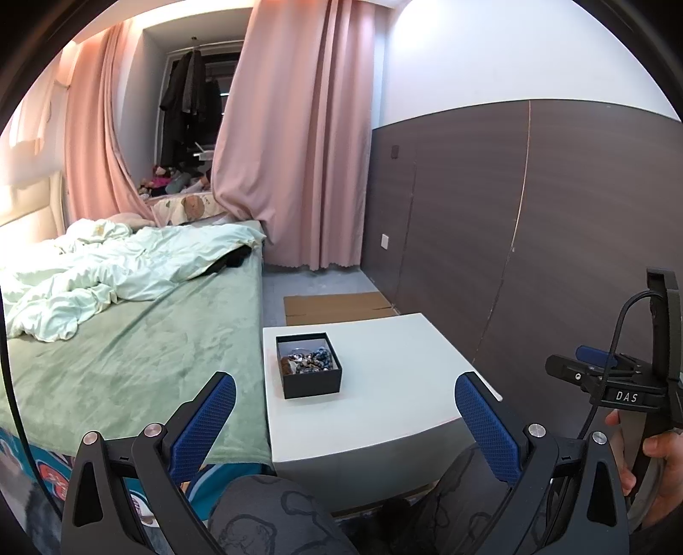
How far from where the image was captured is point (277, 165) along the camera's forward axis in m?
1.619

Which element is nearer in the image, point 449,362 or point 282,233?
point 449,362

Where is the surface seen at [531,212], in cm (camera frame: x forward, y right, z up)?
(64.7, 59.5, 26.6)

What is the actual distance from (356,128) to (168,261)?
4.997 ft

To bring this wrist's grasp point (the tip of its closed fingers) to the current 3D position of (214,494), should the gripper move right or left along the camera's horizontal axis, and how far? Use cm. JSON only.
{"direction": "left", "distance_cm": 17.9}

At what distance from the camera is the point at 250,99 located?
1.318 m

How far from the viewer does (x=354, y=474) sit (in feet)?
1.272

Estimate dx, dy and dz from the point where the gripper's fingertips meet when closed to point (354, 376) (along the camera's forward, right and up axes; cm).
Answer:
(37.1, 2.1, -12.2)

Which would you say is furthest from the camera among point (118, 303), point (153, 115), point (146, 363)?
point (153, 115)

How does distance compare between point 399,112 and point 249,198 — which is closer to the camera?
point 399,112

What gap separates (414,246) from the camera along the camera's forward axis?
4.532ft

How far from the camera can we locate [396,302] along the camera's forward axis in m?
1.618

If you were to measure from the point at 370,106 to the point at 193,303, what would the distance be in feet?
5.919

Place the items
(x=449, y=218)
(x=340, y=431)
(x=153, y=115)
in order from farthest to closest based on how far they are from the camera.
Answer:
1. (x=153, y=115)
2. (x=449, y=218)
3. (x=340, y=431)

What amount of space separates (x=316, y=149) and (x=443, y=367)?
63.96 inches

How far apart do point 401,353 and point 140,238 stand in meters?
1.343

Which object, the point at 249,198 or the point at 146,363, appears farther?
the point at 249,198

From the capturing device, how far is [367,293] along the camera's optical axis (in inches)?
72.10

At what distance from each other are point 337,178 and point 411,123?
0.696 meters

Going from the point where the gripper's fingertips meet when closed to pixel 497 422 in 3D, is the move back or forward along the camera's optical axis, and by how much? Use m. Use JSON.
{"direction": "back", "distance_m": 0.057}

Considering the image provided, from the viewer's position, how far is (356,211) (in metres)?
1.929

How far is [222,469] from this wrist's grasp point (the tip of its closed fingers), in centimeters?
32.1

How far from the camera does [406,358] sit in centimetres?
55.8

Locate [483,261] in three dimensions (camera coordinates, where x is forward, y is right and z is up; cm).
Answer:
(89.1, 53.1, 13.2)

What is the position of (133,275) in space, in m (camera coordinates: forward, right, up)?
(0.672, -0.705, 0.072)

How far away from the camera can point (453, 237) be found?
41.61 inches

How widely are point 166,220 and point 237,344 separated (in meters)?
1.669
